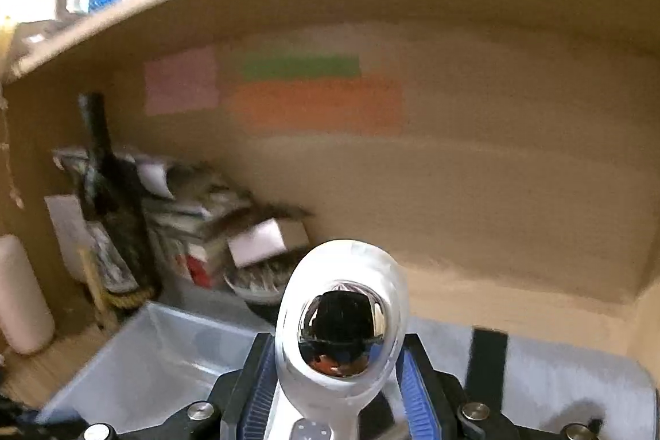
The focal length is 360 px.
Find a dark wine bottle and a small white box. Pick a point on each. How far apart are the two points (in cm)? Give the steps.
Dark wine bottle: at (112, 210), depth ≈ 32.2 cm
Small white box: at (268, 238), depth ≈ 39.7 cm
Difference across the image ≈ 16.4 cm
Depth difference = 39.7 - 32.2 = 7.5 cm
Total distance = sqrt(difference across the image^2 + depth difference^2) = sqrt(16.4^2 + 7.5^2) = 18.0 cm
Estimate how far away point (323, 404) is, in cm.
11.7
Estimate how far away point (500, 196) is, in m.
0.351
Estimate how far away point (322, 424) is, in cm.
12.9
